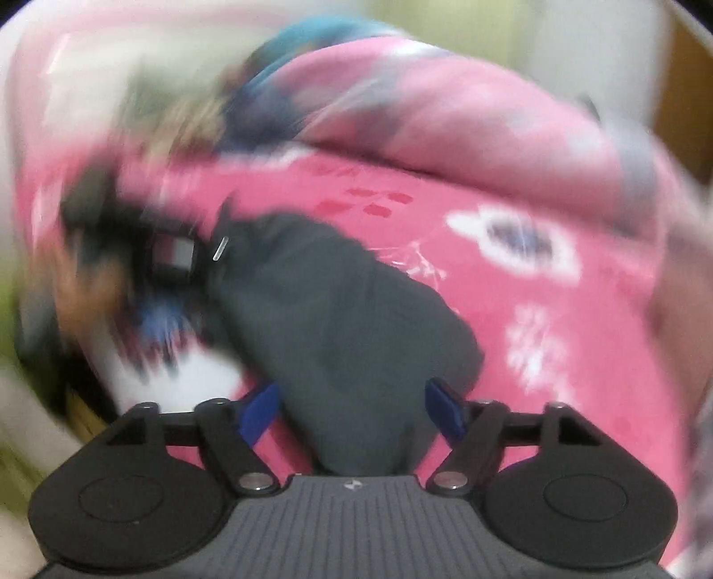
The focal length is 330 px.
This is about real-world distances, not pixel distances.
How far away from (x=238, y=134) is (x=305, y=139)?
173mm

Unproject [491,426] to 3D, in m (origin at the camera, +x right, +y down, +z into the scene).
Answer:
(0.035, 0.031, 0.077)

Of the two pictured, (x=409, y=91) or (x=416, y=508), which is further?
(x=409, y=91)

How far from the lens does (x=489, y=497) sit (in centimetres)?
5.0

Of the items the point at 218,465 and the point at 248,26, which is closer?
the point at 218,465

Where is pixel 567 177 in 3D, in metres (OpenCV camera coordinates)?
(0.444, -0.265, 0.557)

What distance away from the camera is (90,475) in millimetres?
45

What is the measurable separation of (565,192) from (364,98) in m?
0.465

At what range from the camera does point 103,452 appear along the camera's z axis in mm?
54

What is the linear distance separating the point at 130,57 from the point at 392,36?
38.01 inches

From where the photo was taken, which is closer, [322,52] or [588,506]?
[588,506]

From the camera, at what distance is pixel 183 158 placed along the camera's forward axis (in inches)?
25.40

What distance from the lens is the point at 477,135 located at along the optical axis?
0.591m

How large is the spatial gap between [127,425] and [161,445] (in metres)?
0.017

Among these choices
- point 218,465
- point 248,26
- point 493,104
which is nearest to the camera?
point 218,465

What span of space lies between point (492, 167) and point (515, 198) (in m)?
0.078

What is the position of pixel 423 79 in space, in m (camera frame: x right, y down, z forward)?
(0.155, -0.498, 0.608)

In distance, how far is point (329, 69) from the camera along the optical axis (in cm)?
63.1

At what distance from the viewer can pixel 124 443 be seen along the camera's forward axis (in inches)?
2.65

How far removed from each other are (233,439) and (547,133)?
77.6 cm

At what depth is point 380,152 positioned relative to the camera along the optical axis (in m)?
0.640

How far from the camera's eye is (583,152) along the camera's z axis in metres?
0.549

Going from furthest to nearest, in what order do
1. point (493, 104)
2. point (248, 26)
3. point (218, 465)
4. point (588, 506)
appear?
point (248, 26) > point (493, 104) > point (218, 465) > point (588, 506)
